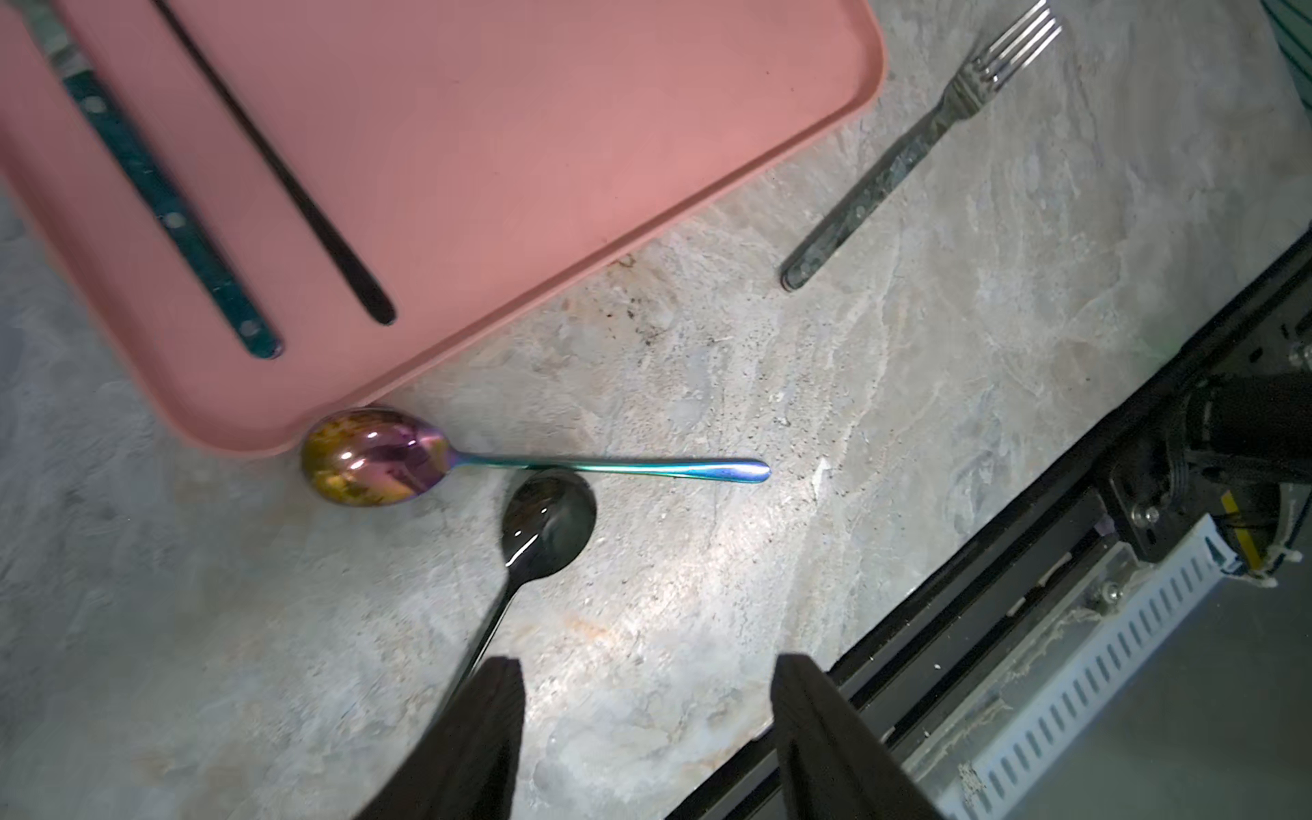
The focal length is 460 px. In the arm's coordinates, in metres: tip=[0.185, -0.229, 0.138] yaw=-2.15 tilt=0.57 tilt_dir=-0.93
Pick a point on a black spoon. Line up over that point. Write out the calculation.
Black spoon: pixel (549, 522)
Going straight down, the gripper lands at: (590, 544)
Error right in the image: about -0.020 m
Error up in the image: about 0.013 m
Image right, in the arm's axes = (cos(yaw), sin(yaw)) = (cos(-2.15), sin(-2.15)) = (-0.547, -0.837)
Image up, in the arm's axes = (-sin(yaw), cos(yaw)) = (0.837, -0.547)
Move = error right * image right + error up * image up = -0.020 * (-0.547, -0.837) + 0.013 * (0.837, -0.547) = (0.022, 0.010) m
Goal = tip + move = (0.185, -0.229) + (0.022, 0.010) = (0.207, -0.219) m
Length of the move = sqrt(0.022^2 + 0.010^2) = 0.024 m
Lined up before moving (within 0.02 m)? 0.024 >= 0.02, so no
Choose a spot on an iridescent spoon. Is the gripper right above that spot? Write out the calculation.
Iridescent spoon: pixel (376, 456)
Going straight down, the gripper lands at: (590, 544)
Error right in the image: about -0.088 m
Error up in the image: about 0.042 m
Image right, in the arm's axes = (cos(yaw), sin(yaw)) = (cos(-2.15), sin(-2.15)) = (-0.547, -0.837)
Image up, in the arm's axes = (-sin(yaw), cos(yaw)) = (0.837, -0.547)
Move = error right * image right + error up * image up = -0.088 * (-0.547, -0.837) + 0.042 * (0.837, -0.547) = (0.083, 0.051) m
Goal = tip + move = (0.185, -0.229) + (0.083, 0.051) = (0.268, -0.178) m
Length of the move = sqrt(0.083^2 + 0.051^2) = 0.097 m
Lined up (within 0.02 m)? 0.097 >= 0.02, so no
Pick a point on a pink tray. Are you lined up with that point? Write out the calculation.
Pink tray: pixel (499, 138)
Going straight down, the gripper lands at: (590, 544)
Error right in the image: about -0.044 m
Error up in the image: about 0.182 m
Image right, in the arm's axes = (cos(yaw), sin(yaw)) = (cos(-2.15), sin(-2.15)) = (-0.547, -0.837)
Image up, in the arm's axes = (-sin(yaw), cos(yaw)) = (0.837, -0.547)
Move = error right * image right + error up * image up = -0.044 * (-0.547, -0.837) + 0.182 * (0.837, -0.547) = (0.176, -0.063) m
Goal = tip + move = (0.185, -0.229) + (0.176, -0.063) = (0.361, -0.292) m
Length of the move = sqrt(0.176^2 + (-0.063)^2) = 0.187 m
Lined up (within 0.02 m)? 0.187 >= 0.02, so no
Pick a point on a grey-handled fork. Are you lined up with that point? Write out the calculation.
Grey-handled fork: pixel (991, 66)
Going straight down, the gripper lands at: (590, 544)
Error right in the image: about 0.247 m
Error up in the image: about 0.263 m
Image right, in the arm's axes = (cos(yaw), sin(yaw)) = (cos(-2.15), sin(-2.15)) = (-0.547, -0.837)
Image up, in the arm's axes = (-sin(yaw), cos(yaw)) = (0.837, -0.547)
Move = error right * image right + error up * image up = 0.247 * (-0.547, -0.837) + 0.263 * (0.837, -0.547) = (0.085, -0.351) m
Goal = tip + move = (0.185, -0.229) + (0.085, -0.351) = (0.270, -0.580) m
Length of the move = sqrt(0.085^2 + (-0.351)^2) = 0.361 m
Lined up (within 0.02 m)? 0.361 >= 0.02, so no
